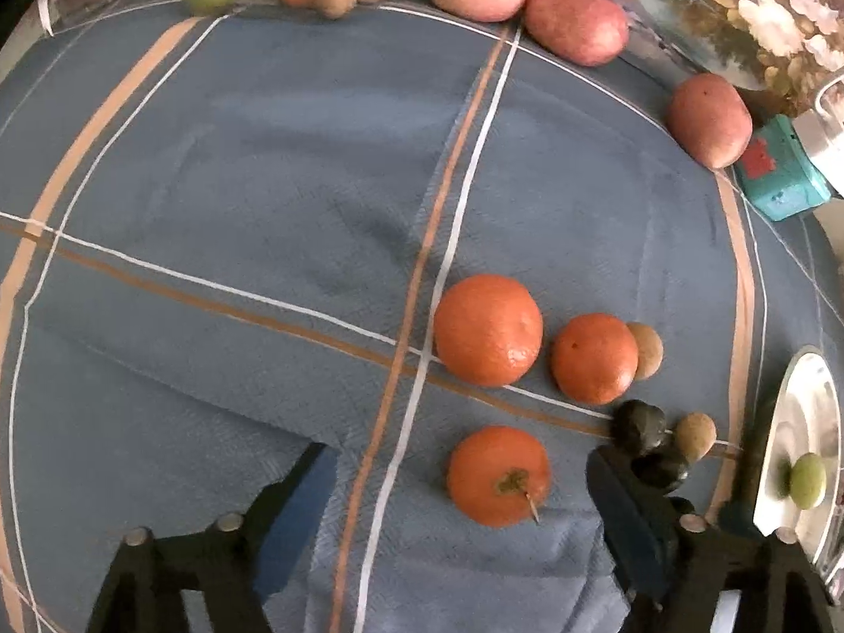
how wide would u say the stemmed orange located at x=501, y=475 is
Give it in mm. 34
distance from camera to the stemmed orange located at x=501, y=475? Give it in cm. 10.5
